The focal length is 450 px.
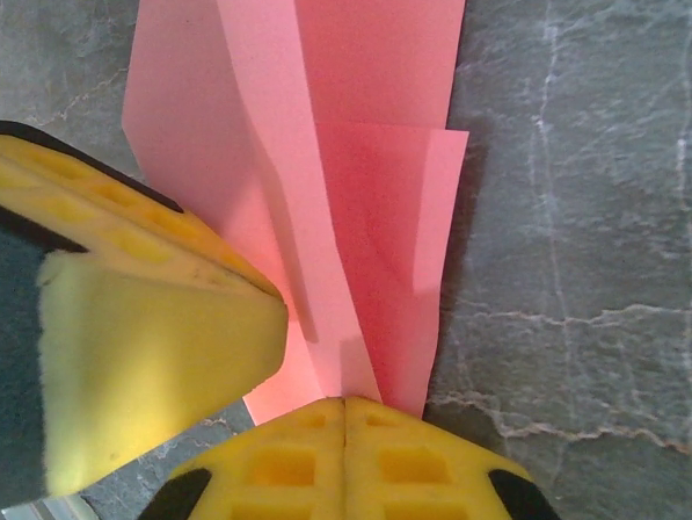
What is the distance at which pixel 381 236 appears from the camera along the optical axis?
8.7 centimetres

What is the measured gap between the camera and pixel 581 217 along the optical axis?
7.1 cm

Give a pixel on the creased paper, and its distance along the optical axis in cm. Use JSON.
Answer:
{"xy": [368, 160], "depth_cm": 8.8}

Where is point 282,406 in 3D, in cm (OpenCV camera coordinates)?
(-1.5, 3.3, 10.4)

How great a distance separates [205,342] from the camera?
0.070m

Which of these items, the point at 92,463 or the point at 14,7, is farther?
the point at 14,7

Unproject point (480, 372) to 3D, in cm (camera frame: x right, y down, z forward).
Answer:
(2.4, 2.0, 8.1)

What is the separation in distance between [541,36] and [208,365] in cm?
7.6

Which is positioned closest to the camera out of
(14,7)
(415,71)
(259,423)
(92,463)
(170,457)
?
(92,463)

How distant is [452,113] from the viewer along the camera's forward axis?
3.23 inches

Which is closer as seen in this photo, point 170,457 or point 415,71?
point 415,71

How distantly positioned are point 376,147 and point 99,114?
0.111 meters

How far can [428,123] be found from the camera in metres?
0.083

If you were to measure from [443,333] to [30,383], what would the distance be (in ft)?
0.210

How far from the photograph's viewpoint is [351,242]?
91mm

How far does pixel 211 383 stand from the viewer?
0.238ft

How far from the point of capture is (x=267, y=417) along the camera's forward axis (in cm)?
10.7
